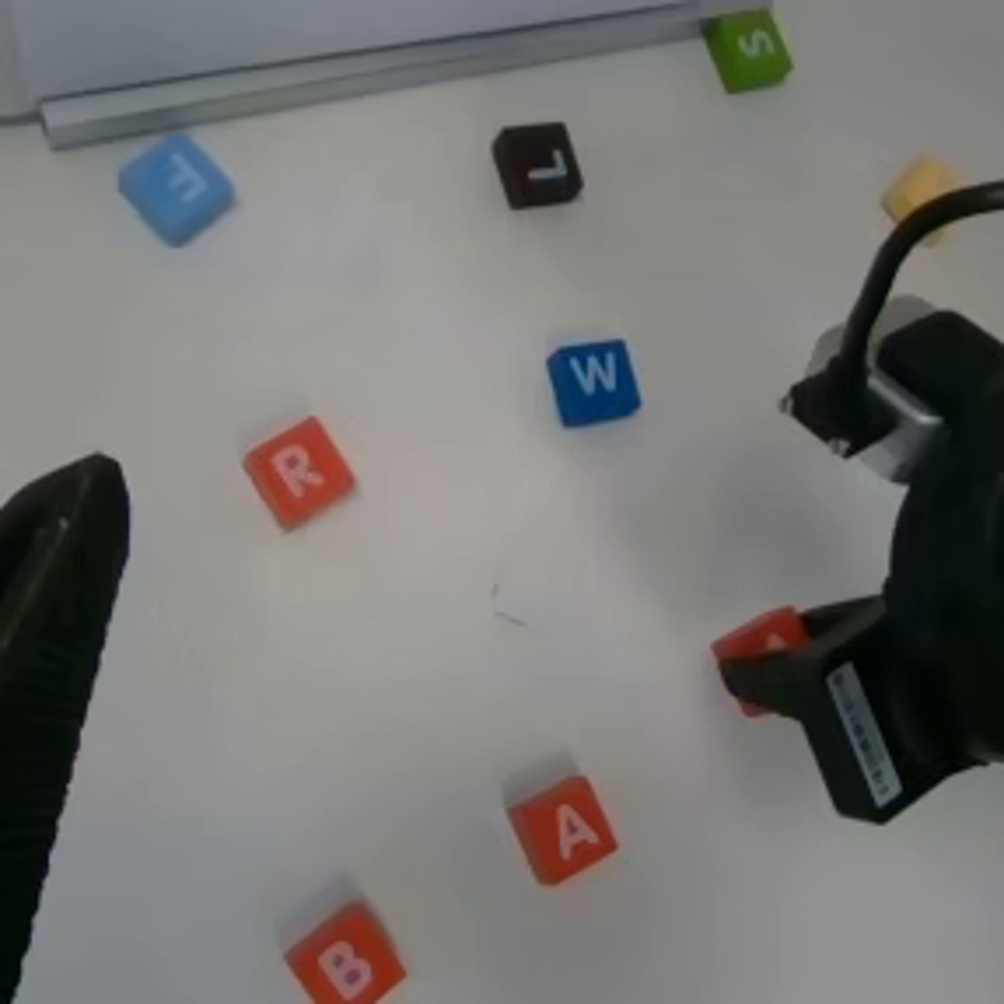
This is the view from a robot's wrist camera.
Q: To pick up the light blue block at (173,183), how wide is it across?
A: around 3.4 cm
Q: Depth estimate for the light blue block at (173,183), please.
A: around 41.2 cm
